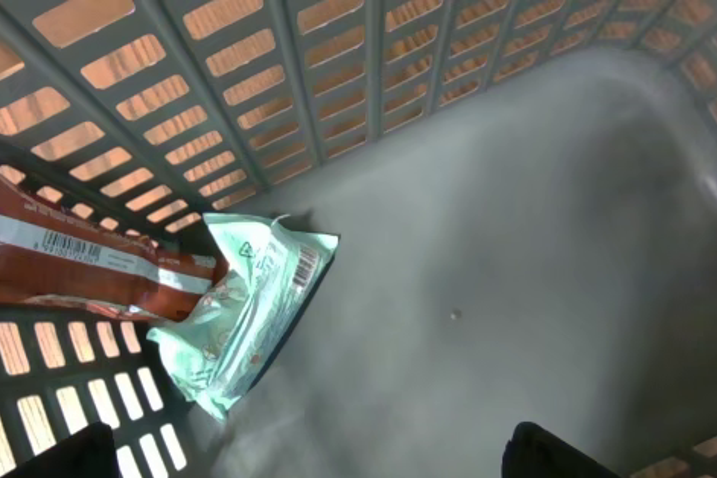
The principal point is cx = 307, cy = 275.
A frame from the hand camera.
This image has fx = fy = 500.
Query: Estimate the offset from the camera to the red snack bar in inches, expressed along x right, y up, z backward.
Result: (-4.1, 0.3, -7.4)
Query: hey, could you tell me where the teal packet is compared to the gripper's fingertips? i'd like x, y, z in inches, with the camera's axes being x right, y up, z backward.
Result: (-1.9, -0.2, -6.7)
